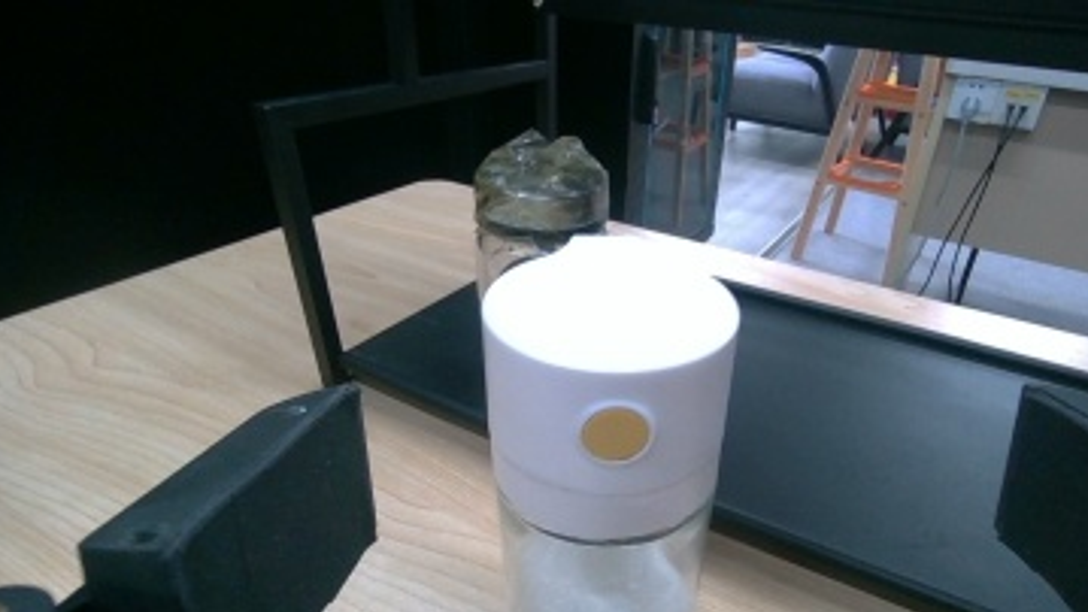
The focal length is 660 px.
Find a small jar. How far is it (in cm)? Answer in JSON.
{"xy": [537, 177], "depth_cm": 26.3}
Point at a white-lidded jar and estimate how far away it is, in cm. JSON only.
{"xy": [610, 328], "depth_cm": 14.0}
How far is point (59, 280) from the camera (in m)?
0.779
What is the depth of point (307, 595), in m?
0.075
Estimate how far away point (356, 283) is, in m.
0.439
